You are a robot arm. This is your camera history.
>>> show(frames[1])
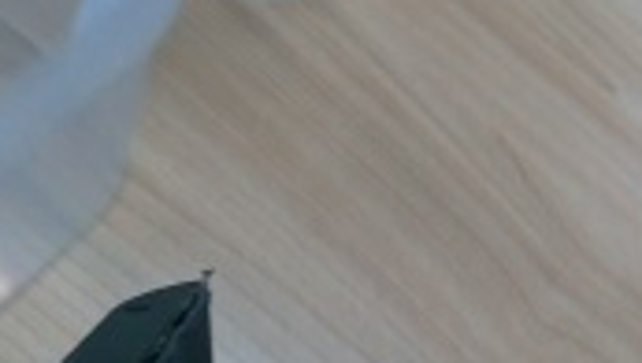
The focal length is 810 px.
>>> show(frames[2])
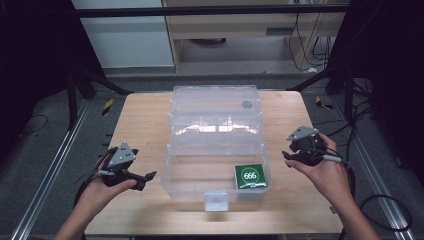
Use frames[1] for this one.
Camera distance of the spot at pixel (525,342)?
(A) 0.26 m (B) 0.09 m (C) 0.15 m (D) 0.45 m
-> A
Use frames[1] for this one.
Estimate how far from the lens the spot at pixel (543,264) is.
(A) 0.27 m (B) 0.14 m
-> A
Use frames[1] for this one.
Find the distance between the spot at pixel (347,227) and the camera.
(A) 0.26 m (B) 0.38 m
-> A
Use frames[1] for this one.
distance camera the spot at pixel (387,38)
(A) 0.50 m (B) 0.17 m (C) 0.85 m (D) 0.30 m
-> D
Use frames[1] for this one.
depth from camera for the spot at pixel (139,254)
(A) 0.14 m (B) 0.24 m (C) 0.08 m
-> B
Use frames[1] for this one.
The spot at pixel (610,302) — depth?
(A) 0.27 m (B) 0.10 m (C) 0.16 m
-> A
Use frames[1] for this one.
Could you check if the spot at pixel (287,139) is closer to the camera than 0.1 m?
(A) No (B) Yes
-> A
